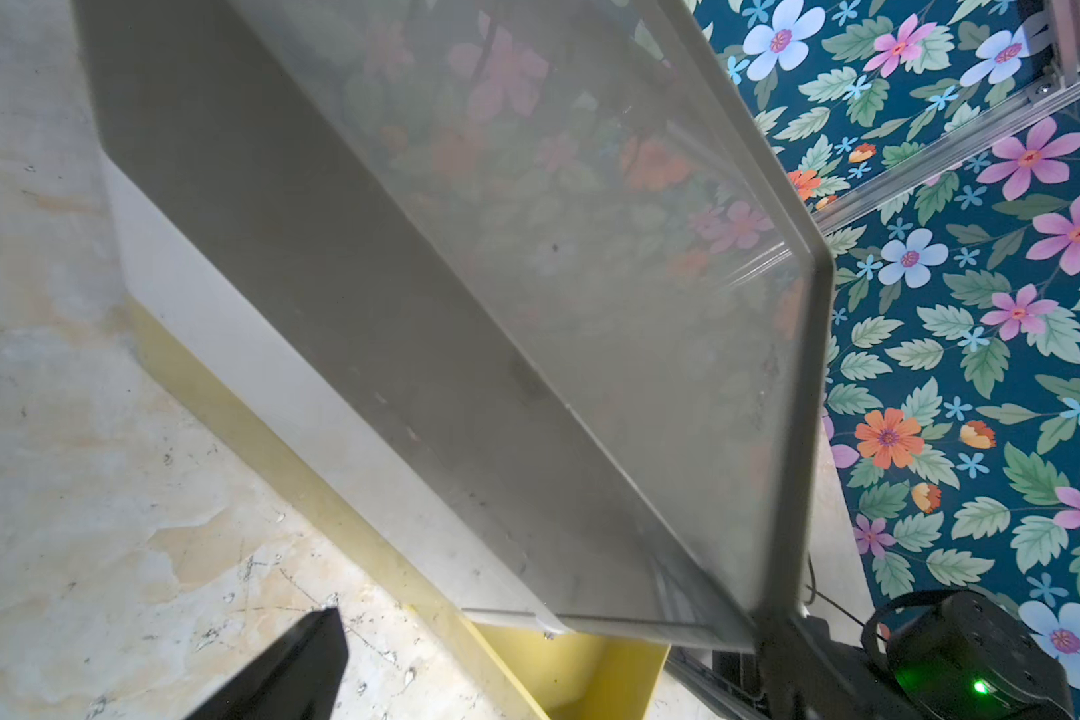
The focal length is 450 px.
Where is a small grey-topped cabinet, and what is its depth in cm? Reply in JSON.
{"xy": [425, 268], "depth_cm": 7.9}
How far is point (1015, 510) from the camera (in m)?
0.586
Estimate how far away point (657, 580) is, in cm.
10.2
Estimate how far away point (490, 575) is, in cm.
15.2
